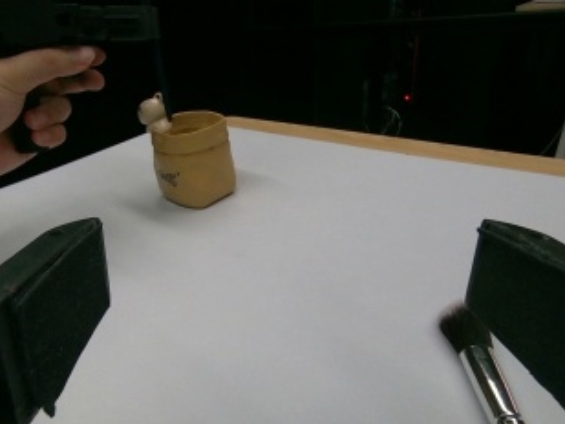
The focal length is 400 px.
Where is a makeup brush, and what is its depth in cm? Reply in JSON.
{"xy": [467, 333], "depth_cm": 19.8}
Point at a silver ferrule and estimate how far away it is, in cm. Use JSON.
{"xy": [476, 357], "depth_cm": 18.7}
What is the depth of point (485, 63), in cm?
141.5
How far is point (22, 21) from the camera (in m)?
0.265
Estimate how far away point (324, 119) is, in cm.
158.3
